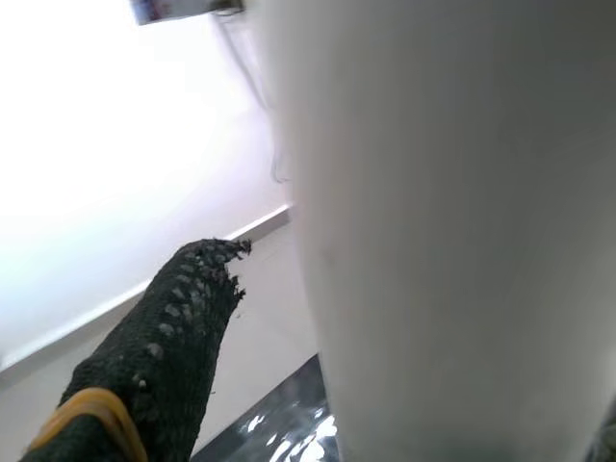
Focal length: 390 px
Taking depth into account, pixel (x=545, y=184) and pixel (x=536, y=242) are 1 cm apart.
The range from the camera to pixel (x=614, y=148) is 6 cm.
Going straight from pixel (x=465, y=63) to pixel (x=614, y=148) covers 3 cm.
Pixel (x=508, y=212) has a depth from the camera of 7 cm.
